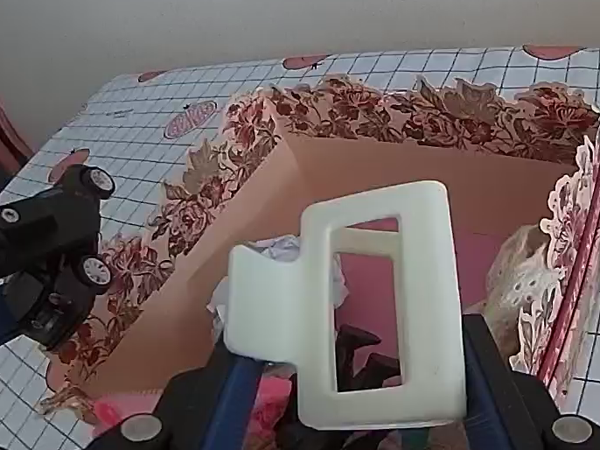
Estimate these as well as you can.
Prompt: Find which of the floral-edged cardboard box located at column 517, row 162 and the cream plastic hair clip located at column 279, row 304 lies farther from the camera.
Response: The floral-edged cardboard box

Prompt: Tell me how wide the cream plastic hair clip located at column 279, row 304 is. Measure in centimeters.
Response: 4.6 cm

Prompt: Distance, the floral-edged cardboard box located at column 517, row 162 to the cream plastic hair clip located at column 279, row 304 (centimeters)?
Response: 21.8 cm

